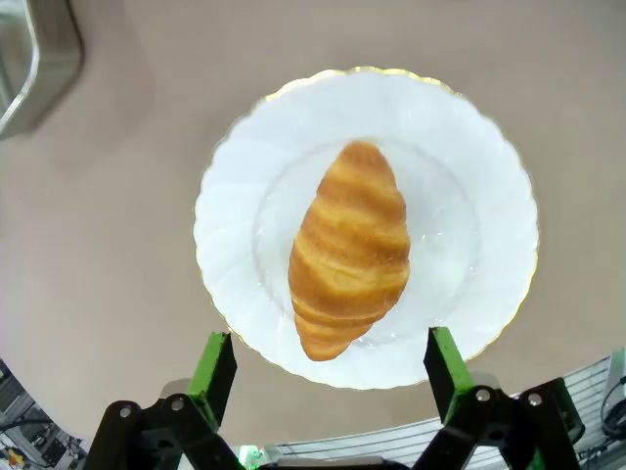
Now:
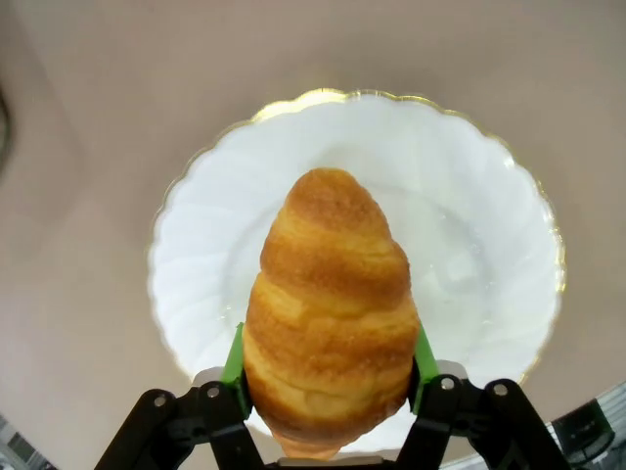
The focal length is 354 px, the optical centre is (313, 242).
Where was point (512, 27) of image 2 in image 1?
[513, 37]
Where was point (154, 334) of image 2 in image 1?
[182, 257]
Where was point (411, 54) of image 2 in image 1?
[432, 47]
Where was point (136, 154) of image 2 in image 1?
[201, 95]
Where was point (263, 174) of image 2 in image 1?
[309, 121]
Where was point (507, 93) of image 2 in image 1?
[503, 86]
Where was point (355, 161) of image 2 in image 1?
[381, 120]
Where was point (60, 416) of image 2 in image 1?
[63, 346]
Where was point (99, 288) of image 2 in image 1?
[139, 211]
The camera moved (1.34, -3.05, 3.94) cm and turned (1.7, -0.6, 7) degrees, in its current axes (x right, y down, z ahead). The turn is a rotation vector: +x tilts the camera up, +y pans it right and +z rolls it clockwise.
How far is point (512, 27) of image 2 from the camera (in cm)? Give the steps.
Same point in image 1: (513, 37)
Lens distortion: too large to triangulate
Estimated depth ~ 11.7 cm
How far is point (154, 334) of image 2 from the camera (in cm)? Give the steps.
Same point in image 1: (182, 257)
Lens distortion: too large to triangulate
Estimated depth ~ 21.2 cm
